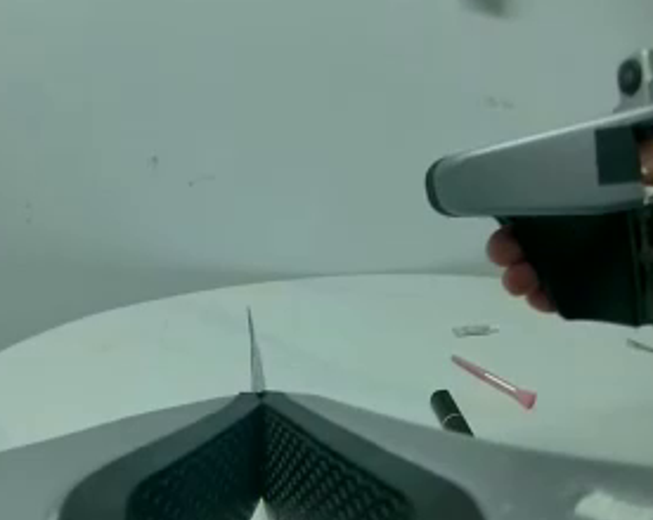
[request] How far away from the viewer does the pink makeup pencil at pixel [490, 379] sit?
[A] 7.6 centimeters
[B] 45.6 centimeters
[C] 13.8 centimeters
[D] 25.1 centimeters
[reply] [B]
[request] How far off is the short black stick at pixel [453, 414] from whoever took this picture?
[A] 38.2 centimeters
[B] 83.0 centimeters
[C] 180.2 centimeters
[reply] [A]
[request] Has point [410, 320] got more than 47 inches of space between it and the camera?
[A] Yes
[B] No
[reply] [B]
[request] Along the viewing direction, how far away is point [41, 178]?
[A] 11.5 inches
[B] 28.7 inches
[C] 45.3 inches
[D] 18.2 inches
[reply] [D]
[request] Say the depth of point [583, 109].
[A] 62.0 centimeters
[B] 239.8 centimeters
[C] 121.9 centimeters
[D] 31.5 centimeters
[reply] [A]
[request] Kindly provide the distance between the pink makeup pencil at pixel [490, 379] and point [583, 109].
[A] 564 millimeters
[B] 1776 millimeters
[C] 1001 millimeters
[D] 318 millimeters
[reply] [A]
